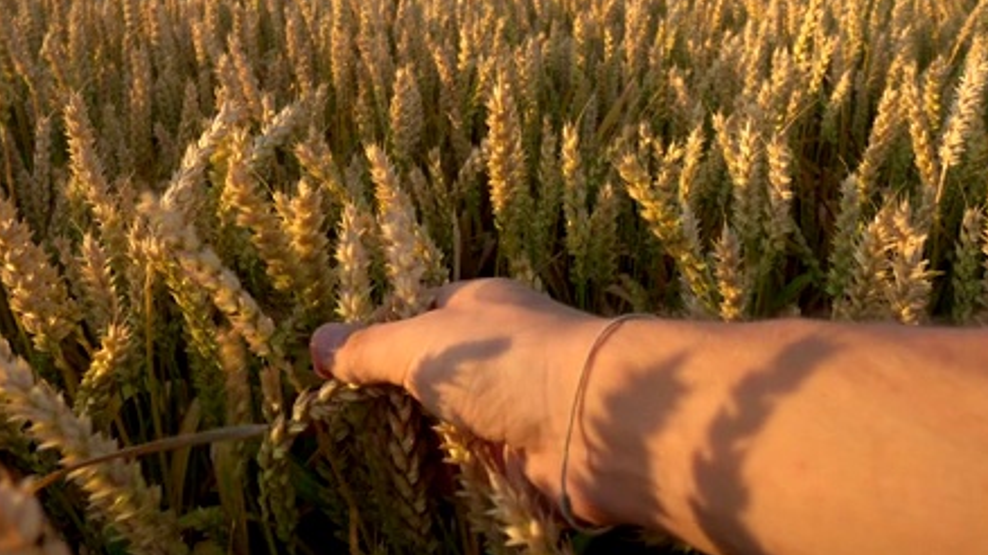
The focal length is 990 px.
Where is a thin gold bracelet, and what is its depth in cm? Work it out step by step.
Location: (571, 420)
Endpoints: (567, 522), (612, 319)
Size in pixels = sqrt((612 - 567)**2 + (522 - 319)**2) = 208 px
True size ~ 6.0 cm
Distance = focal length * true size / size in pixels = 990 * 6.0 / 208 = 28.6 cm
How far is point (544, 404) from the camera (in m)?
0.30
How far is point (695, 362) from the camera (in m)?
0.27
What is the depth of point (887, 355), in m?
0.26
